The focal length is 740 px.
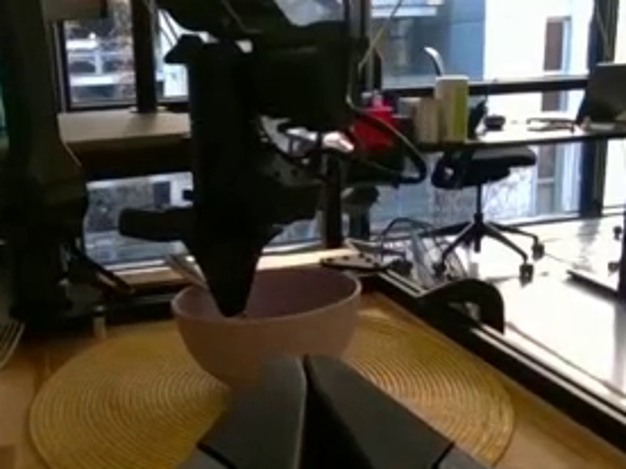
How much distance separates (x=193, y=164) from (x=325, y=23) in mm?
140

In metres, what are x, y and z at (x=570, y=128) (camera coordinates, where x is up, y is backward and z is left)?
(0.386, -2.803, -0.926)

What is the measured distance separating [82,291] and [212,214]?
26.2cm

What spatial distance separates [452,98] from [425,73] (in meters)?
1.365

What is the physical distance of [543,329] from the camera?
9.637ft

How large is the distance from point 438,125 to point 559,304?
1.131 metres

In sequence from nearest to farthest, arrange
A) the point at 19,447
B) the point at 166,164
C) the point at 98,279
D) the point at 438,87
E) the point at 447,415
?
the point at 19,447 → the point at 447,415 → the point at 98,279 → the point at 166,164 → the point at 438,87

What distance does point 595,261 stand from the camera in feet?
11.933

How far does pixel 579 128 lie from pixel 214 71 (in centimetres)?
251.1

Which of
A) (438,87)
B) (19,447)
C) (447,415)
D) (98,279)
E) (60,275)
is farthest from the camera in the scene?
(438,87)

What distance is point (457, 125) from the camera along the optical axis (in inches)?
98.56

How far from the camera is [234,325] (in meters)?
0.513

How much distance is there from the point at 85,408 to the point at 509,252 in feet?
11.166

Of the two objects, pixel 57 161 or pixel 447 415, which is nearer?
pixel 447 415

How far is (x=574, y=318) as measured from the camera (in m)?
3.044

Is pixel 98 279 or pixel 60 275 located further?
pixel 98 279

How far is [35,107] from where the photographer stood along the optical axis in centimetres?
65.8

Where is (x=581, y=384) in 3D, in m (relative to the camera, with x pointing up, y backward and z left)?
(-0.112, -0.566, -0.197)

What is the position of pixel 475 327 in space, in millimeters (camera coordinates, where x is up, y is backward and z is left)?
(-86, -693, -146)

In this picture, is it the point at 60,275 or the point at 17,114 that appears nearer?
the point at 17,114

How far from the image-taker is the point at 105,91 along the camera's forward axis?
3084mm

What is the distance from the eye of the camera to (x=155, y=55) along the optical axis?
5.028ft

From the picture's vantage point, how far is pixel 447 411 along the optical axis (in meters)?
0.548
